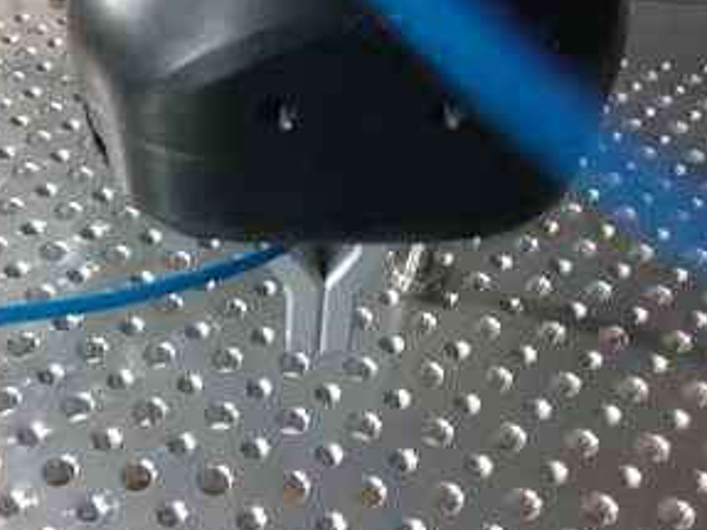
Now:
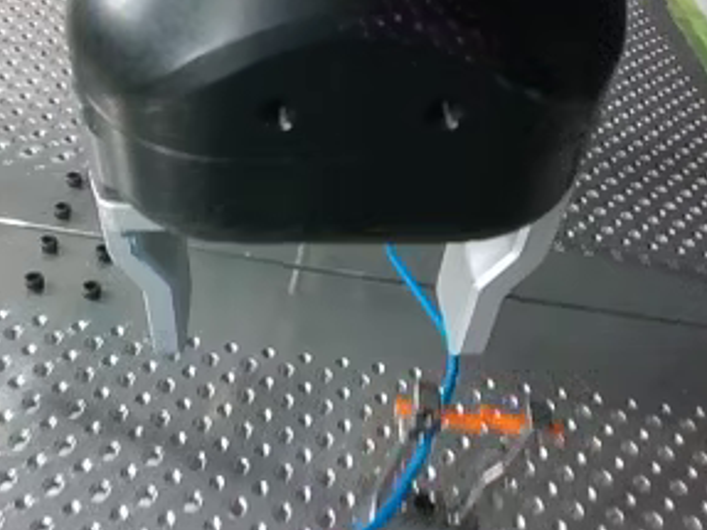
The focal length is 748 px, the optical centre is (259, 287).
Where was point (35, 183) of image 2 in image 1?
out of view
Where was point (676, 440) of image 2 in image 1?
out of view
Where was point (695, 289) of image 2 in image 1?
out of view
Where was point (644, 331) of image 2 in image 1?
out of view
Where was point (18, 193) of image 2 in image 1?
out of view
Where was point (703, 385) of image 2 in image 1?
out of view
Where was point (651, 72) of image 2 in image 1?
out of view
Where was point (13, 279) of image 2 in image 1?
out of view
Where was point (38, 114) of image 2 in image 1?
out of view
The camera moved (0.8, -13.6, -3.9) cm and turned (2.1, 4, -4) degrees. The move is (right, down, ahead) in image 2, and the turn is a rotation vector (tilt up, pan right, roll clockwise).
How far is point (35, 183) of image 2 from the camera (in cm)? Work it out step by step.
Same point in image 1: out of view, so can't triangulate
Estimated depth ≈ 46.3 cm
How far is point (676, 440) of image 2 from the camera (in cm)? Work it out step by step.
Same point in image 1: out of view, so can't triangulate
Estimated depth ≈ 39.9 cm
